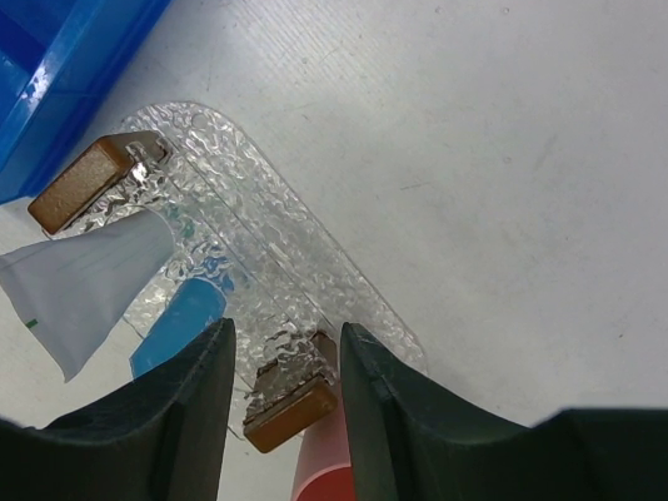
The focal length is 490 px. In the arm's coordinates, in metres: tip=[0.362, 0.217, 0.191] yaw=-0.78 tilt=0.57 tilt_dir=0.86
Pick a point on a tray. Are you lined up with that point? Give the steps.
Tray: pixel (274, 239)
Where the gripper would land: (302, 214)
Gap right in the picture ≈ -0.018 m
Gap up in the picture ≈ -0.017 m
Picture right, in the arm's axes = (cos(yaw), sin(yaw)) = (cos(-0.78), sin(-0.78)) = (0.711, -0.703)
Picture up, in the arm's axes = (-sin(yaw), cos(yaw)) = (0.703, 0.711)
Move = gap right · picture right + gap up · picture up = -0.018 · (0.711, -0.703) + (-0.017) · (0.703, 0.711) = (-0.025, 0.001) m
Target = tip + move = (0.362, 0.217) + (-0.025, 0.001) = (0.337, 0.218) m
Length of the move = √((-0.025)² + 0.001²) = 0.025 m
Lined up (within 0.02 m)? 0.025 ≥ 0.02, so no
